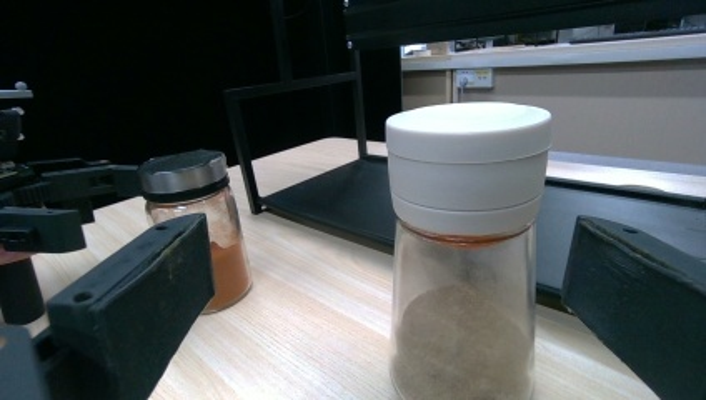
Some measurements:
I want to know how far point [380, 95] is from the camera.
152.3 centimeters

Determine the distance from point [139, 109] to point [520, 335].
131.7 centimeters

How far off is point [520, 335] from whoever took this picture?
13.8 centimeters

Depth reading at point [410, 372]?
15.4 centimeters

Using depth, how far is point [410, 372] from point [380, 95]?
146.4 centimeters

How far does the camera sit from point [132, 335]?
6.1 centimeters

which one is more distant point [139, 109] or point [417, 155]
point [139, 109]

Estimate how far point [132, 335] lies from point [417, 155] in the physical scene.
8.3 centimeters

